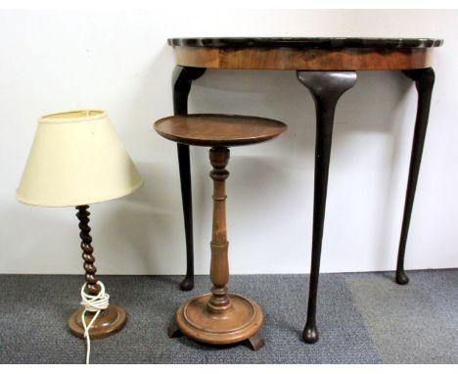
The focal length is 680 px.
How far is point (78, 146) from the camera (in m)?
1.879
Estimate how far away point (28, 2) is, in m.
2.150
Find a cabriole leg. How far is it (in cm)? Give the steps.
Pixel: (325, 122)
Opposite edges: (309, 342), (329, 71)
Span in pixels = sqrt((329 - 309)^2 + (342 - 71)^2) = 272 px
Physical span: about 72.8 cm
Depth = focal length * physical span / span in pixels = 680 * 72.8 / 272 = 182.0 cm
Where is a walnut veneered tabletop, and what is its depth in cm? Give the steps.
Pixel: (303, 53)
Opposite edges: (168, 43), (431, 53)
Span in pixels = sqrt((431 - 168)^2 + (53 - 43)^2) = 263 px
Physical span: about 70.1 cm
Depth = focal length * physical span / span in pixels = 680 * 70.1 / 263 = 181.2 cm
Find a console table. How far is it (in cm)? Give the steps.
Pixel: (327, 90)
Opposite edges: (174, 105), (427, 116)
Span in pixels = sqrt((427 - 174)^2 + (116 - 105)^2) = 253 px
Physical span: about 68.0 cm
Depth = focal length * physical span / span in pixels = 680 * 68.0 / 253 = 182.8 cm
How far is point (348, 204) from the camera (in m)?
2.398
